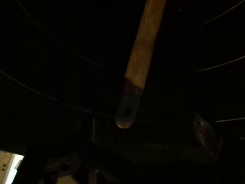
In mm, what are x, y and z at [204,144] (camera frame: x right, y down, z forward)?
(63, 40, 148)

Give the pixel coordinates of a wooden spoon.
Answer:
(142, 55)

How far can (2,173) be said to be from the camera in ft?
9.830

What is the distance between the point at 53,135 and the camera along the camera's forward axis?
14.7cm

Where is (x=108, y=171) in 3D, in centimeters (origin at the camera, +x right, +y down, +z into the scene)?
(-0.6, 3.4, 8.1)

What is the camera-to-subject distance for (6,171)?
9.963 ft

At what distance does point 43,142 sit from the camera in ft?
0.343

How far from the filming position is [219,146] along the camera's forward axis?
5.07 inches

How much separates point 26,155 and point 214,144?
12.2 centimetres

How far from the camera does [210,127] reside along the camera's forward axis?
0.139 metres

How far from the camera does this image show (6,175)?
118.73 inches

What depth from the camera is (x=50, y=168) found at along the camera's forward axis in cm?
10.0
